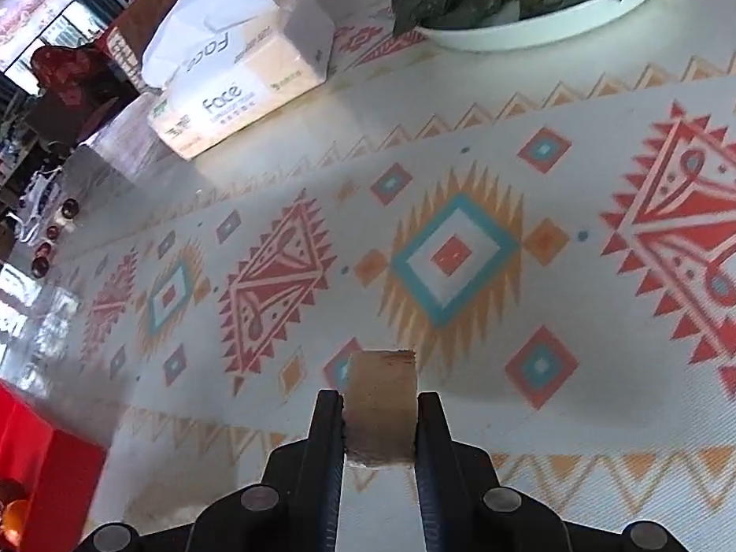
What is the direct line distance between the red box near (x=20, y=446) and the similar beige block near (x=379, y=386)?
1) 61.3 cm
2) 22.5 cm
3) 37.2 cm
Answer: 3
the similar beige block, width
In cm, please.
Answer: 1.7 cm.
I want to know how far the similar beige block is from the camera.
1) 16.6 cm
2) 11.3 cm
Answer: 2
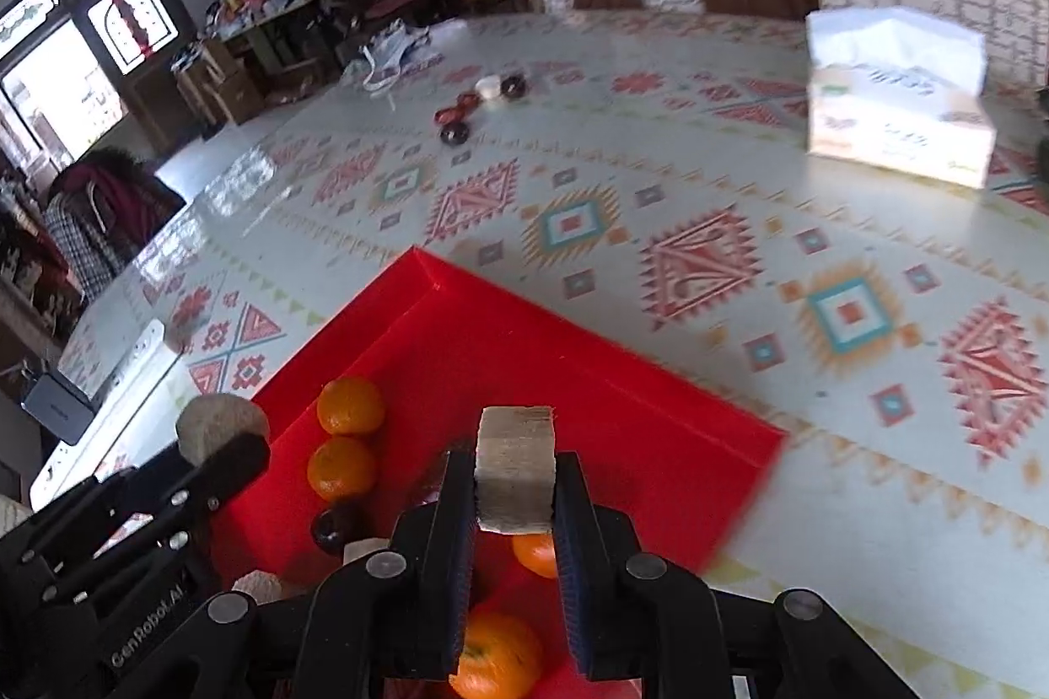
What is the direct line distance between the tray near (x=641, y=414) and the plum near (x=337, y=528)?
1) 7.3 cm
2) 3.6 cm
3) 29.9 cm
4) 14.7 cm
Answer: 4
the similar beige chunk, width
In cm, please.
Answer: 1.7 cm.
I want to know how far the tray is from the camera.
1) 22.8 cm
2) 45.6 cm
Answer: 1
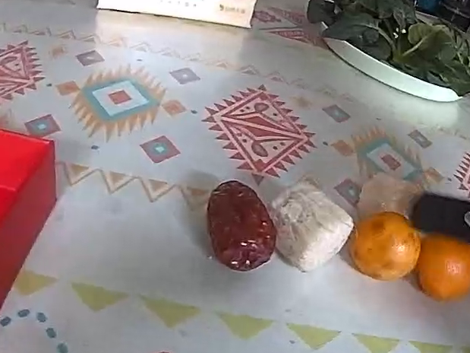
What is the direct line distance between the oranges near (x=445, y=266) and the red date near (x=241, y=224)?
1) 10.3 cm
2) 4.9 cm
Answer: 1
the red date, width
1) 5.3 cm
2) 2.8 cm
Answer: 2
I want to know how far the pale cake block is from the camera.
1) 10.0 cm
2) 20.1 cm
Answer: 2
